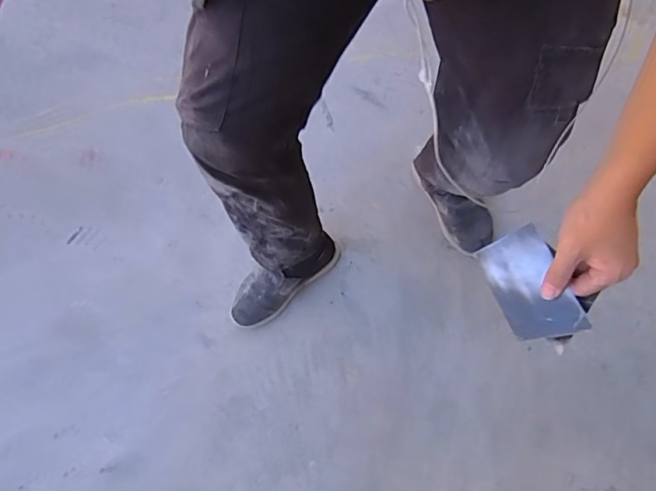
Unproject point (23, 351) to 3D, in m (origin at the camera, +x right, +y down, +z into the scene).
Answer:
(-0.637, 0.222, 1.042)

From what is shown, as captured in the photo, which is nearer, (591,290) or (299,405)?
(591,290)

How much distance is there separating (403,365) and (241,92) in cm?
63.9

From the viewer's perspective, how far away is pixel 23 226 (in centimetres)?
115.9

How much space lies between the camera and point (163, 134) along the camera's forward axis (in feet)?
3.98

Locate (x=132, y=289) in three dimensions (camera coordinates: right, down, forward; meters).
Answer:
(-0.422, 0.095, 1.076)

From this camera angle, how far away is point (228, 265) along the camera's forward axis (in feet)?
3.52

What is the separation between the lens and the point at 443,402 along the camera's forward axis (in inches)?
38.13

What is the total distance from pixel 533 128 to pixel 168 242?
0.79 meters

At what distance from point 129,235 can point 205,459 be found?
1.681ft

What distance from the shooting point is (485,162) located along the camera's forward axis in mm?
657

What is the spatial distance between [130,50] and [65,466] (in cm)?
102.2

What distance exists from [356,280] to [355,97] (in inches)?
18.97

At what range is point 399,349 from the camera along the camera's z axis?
3.329 ft

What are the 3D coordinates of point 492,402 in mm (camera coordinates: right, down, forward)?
(316, 300, 952)

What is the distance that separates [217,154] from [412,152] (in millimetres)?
628

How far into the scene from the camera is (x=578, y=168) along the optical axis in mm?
1089

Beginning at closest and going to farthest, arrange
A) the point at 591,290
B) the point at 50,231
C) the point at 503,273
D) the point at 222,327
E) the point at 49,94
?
the point at 591,290 → the point at 503,273 → the point at 222,327 → the point at 50,231 → the point at 49,94

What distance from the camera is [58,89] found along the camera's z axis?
130.2 centimetres

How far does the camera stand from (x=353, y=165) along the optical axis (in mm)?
1163

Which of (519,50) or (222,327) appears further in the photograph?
(222,327)

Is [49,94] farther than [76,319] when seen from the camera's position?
Yes

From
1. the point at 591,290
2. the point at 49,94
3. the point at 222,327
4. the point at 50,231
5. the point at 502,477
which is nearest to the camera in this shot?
the point at 591,290
